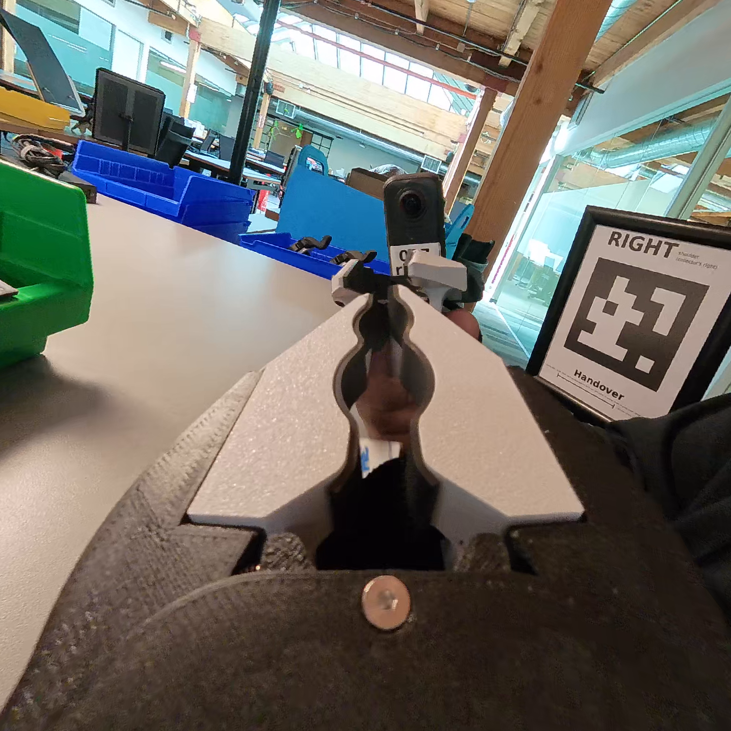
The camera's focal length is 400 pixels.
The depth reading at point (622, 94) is 3.830 metres.
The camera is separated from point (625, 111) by 3.634 metres.
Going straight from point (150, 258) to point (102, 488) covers 0.356 metres.
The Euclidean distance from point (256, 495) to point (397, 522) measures 0.155 metres.
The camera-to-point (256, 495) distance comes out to 0.070 metres.
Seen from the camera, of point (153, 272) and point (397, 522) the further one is point (153, 272).
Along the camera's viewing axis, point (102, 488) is 0.188 metres out.
